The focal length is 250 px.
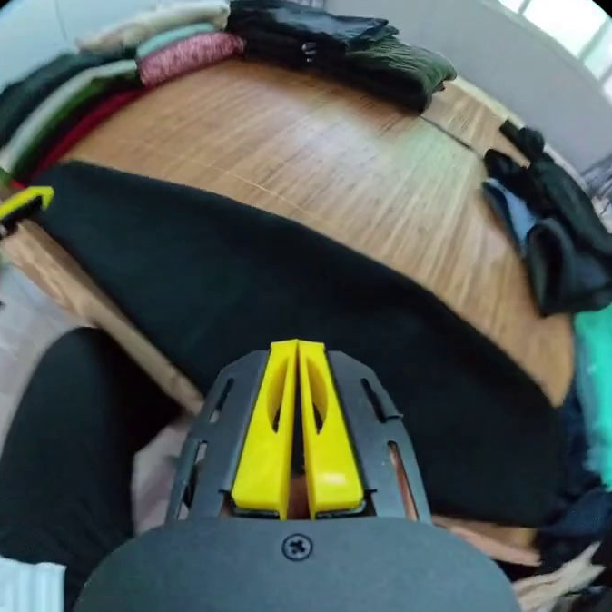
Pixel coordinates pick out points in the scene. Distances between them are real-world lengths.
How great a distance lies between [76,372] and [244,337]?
0.949ft

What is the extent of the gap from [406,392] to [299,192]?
15.27 inches

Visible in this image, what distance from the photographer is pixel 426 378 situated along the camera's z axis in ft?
1.127

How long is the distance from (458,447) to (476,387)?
10.6 centimetres

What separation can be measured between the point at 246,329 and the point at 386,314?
0.200 m

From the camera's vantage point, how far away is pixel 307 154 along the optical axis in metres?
0.499

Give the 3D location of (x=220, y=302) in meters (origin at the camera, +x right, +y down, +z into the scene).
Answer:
(-0.116, -0.007, 0.333)

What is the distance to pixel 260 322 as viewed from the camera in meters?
0.333

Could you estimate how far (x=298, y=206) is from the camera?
44.4 centimetres

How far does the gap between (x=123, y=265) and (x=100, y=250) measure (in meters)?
0.070

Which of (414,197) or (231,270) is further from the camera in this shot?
(414,197)

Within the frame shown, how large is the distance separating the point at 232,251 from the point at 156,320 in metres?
0.144

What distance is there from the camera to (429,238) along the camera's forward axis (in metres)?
0.467

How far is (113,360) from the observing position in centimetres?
36.2

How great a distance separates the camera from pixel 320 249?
368 mm

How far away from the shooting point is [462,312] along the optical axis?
42.5cm

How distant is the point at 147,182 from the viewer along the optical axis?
0.391m

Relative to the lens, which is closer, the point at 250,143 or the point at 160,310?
the point at 160,310

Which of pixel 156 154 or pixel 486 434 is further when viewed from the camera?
pixel 156 154

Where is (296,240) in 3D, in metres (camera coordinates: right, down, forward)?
(-0.014, -0.097, 0.369)

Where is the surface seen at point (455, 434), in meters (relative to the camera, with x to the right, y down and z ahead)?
(0.236, 0.189, 0.317)
